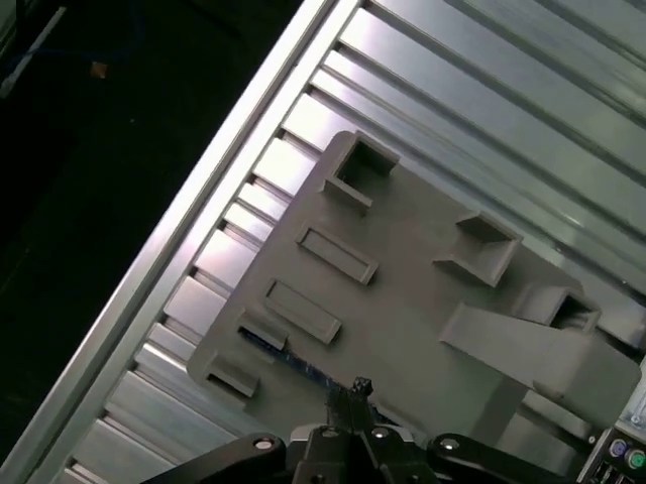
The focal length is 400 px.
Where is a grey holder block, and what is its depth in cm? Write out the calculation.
Location: (486, 246)
Opposite edges: (463, 277), (495, 221)
Span in the image = √((495 - 463)² + (277 - 221)²) = 64 px
Real span ≈ 4.1 cm
Distance from the camera = focal length · real span / span in the image = 400 · 4.1 / 64 = 25.6 cm
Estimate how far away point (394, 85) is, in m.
0.301
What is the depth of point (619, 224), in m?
0.303
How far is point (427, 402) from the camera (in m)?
0.283
